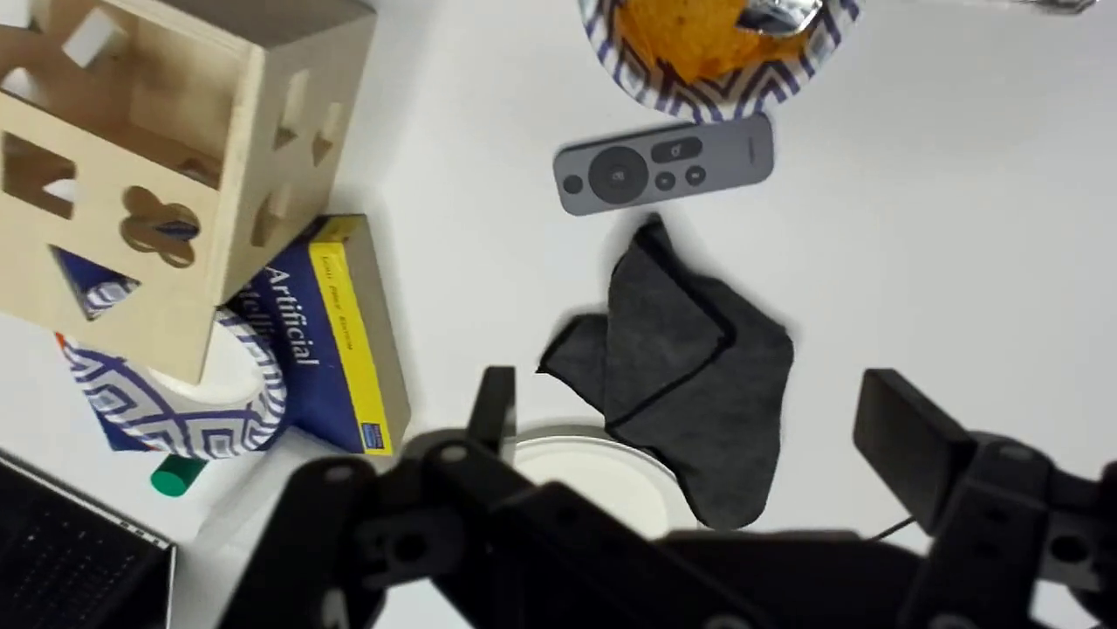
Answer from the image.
> How wide is the remote, for grasping purposes?
Options: 1.1 centimeters | 9.6 centimeters | 2.3 centimeters | 4.7 centimeters
4.7 centimeters
> The remote — how long is it?
Options: 5.7 centimeters | 22.4 centimeters | 9.0 centimeters | 14.2 centimeters
14.2 centimeters
